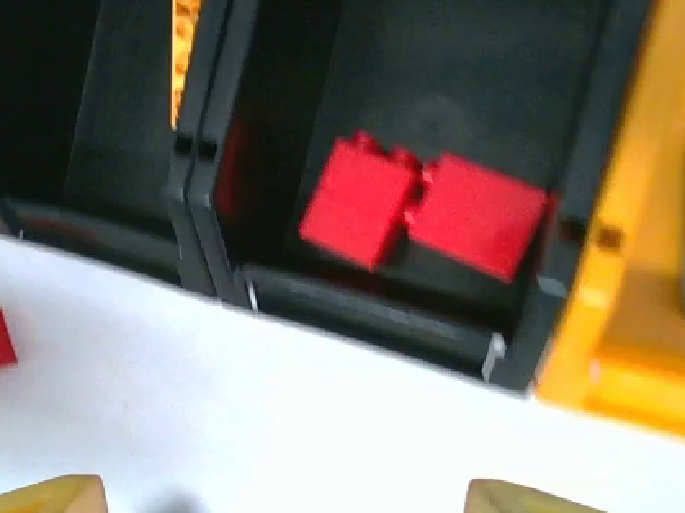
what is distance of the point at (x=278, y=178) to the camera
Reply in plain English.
25.4 centimetres, roughly.

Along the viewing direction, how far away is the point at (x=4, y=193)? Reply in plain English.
Roughly 27.2 centimetres from the viewpoint.

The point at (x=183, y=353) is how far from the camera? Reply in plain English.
About 29.4 centimetres.

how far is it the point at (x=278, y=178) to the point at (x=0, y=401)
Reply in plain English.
About 20.1 centimetres apart.

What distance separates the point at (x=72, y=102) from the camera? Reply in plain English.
Around 30.2 centimetres.

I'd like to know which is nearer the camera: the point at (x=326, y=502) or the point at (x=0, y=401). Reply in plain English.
The point at (x=326, y=502).

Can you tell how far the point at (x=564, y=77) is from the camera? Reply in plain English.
The point at (x=564, y=77) sits about 25.2 centimetres away.

